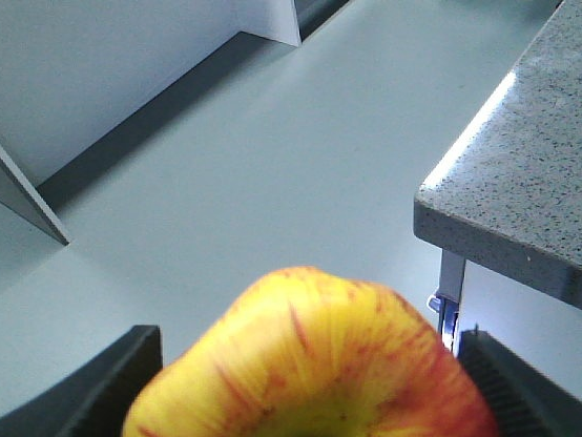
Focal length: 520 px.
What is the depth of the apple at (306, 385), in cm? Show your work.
Real size: about 5.7 cm
Opposite edges: (147, 385), (474, 385)
Apparent size = 474 - 147 = 327 px
Distance from the camera = focal length * real size / apparent size = 520 * 5.7 / 327 = 9.1 cm
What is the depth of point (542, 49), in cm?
44.3
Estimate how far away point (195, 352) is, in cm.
8.9
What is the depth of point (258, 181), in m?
1.600
